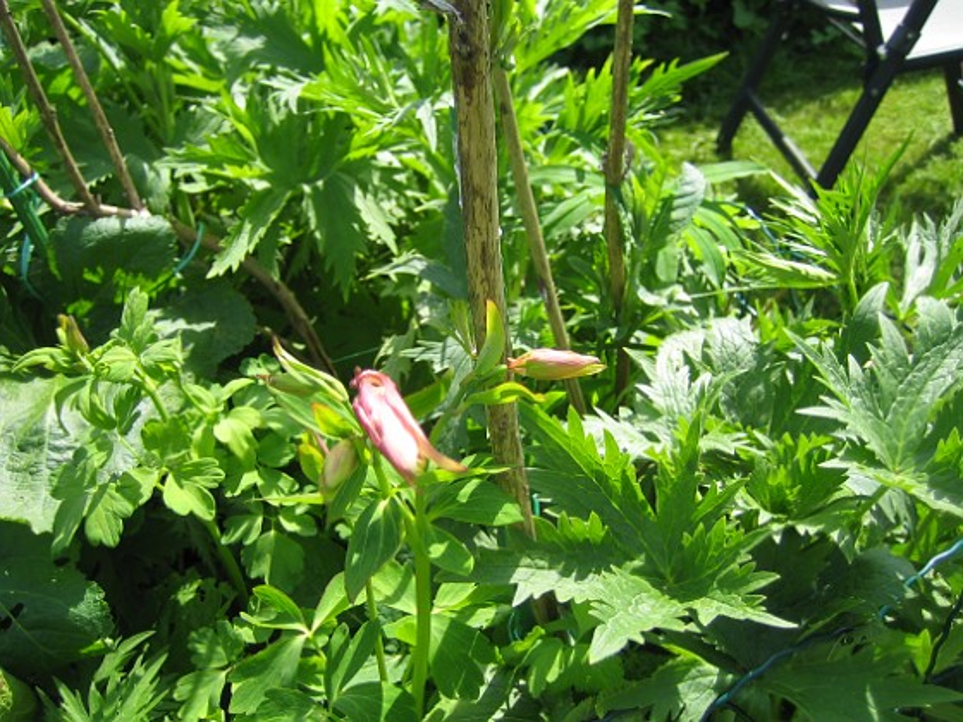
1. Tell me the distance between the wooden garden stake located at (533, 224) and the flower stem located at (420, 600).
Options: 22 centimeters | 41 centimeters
22 centimeters
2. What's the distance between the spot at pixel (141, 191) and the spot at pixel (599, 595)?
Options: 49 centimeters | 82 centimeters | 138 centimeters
49 centimeters
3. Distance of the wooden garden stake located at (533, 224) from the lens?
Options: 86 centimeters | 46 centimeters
86 centimeters
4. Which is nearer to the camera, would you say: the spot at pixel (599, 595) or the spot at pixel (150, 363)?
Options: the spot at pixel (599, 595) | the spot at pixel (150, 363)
the spot at pixel (599, 595)
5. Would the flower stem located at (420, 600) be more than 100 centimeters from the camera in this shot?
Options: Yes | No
No
